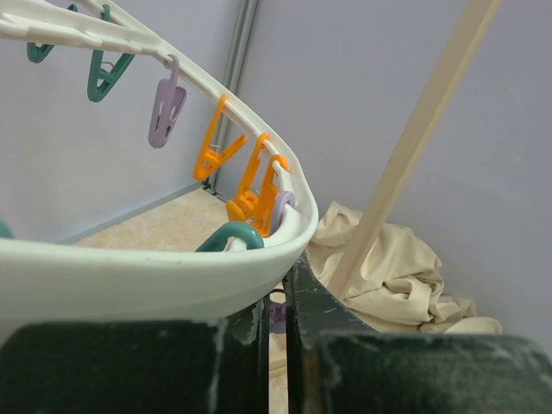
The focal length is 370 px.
- more distant: point (124, 200) or point (101, 360): point (124, 200)
- point (474, 160) camera range: 64 centimeters
- farther of point (463, 29) and point (379, 211): point (379, 211)
- viewer distance to point (520, 182): 61 centimeters
- depth to point (516, 77): 57 centimeters
